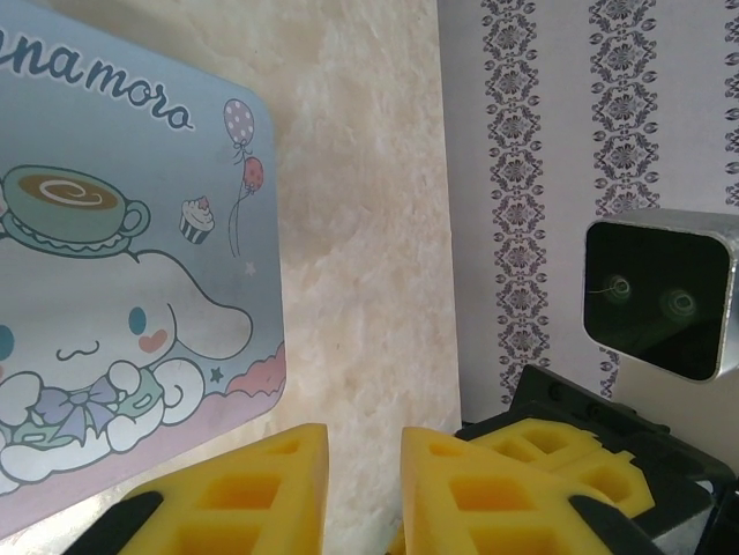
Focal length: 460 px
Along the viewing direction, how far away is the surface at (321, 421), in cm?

34.2 centimeters

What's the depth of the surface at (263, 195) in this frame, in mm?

182 millimeters

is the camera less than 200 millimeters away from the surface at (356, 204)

no

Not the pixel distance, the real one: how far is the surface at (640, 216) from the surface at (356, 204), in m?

0.278 meters

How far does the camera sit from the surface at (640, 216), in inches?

5.2 inches

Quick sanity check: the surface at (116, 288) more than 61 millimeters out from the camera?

yes

